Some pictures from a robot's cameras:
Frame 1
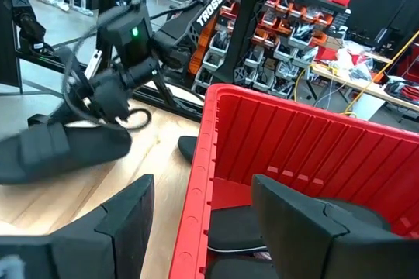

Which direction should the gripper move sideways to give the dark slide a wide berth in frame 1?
right

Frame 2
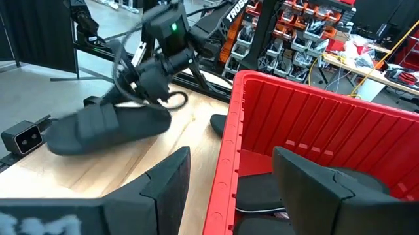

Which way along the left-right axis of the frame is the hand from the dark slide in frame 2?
right

